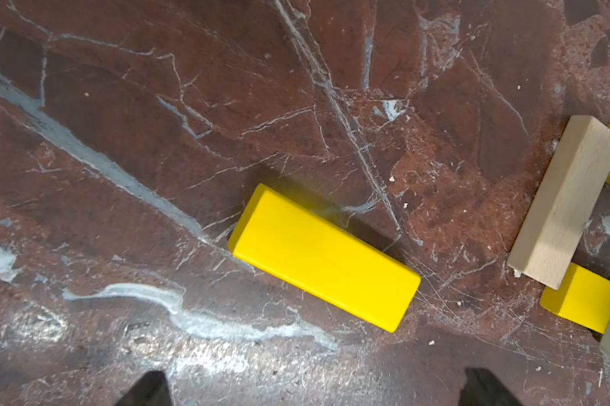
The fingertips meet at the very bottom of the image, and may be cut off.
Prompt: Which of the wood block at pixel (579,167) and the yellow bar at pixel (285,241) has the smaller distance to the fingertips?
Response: the yellow bar

